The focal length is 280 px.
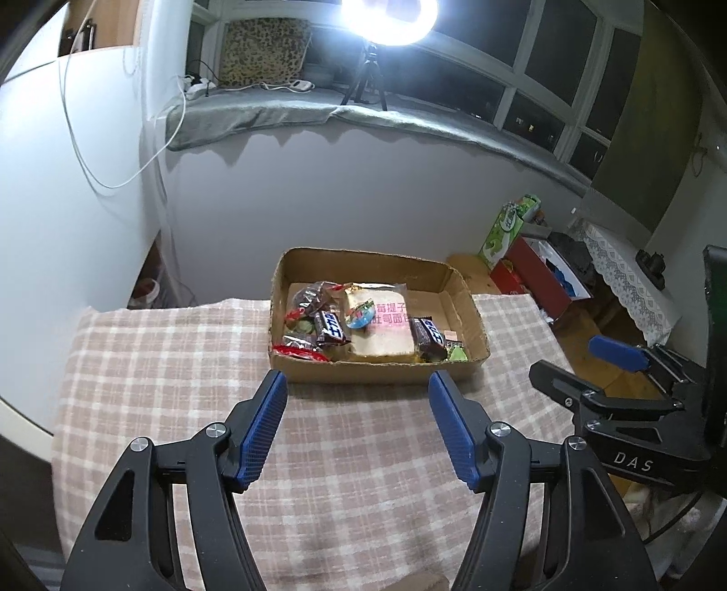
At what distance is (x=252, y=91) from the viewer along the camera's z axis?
64.4cm

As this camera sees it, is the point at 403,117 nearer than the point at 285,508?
No

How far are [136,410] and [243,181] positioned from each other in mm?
580

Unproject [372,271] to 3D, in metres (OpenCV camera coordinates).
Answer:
(0.020, -0.045, 0.405)

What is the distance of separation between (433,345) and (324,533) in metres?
0.246

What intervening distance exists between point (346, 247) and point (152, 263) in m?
0.615

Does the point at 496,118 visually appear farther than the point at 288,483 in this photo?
Yes

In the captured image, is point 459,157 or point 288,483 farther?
point 459,157

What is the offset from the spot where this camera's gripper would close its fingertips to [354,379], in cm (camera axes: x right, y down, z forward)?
(-0.4, 5.1, 17.3)

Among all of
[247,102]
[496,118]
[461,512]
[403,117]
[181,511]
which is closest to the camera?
[181,511]

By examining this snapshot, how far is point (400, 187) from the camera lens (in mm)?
743

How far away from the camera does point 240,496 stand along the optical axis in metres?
0.206

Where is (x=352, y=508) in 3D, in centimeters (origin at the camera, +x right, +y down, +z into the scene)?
(-0.6, 20.4, 22.2)

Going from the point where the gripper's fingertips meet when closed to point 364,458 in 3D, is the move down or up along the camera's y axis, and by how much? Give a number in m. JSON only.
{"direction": "down", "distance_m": 0.130}

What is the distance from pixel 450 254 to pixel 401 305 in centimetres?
72.8

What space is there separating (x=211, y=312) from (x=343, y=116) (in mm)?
520

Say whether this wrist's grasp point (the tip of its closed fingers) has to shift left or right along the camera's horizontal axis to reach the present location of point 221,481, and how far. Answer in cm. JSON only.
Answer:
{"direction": "left", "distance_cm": 3.3}

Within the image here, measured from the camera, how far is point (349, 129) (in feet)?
1.920

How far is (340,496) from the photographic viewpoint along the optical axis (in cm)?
23.0

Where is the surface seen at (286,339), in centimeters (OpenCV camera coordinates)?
(-7.2, 3.7, 27.2)

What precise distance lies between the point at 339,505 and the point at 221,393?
0.175 metres

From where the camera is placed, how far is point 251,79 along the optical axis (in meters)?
0.838

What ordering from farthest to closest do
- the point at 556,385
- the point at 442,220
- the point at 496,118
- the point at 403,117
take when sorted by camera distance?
the point at 496,118 > the point at 442,220 > the point at 403,117 > the point at 556,385

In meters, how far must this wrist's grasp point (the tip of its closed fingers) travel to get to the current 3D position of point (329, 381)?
0.186

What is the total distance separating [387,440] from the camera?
28.1 cm

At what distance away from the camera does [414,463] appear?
266 millimetres

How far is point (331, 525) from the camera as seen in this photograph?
20.6cm
